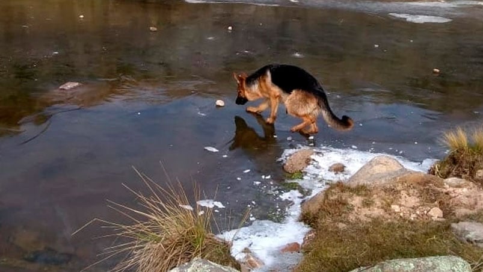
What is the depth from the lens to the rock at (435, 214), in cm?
450.4
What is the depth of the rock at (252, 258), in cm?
406.2
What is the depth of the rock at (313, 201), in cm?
491.4
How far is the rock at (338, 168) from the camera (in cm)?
583.6
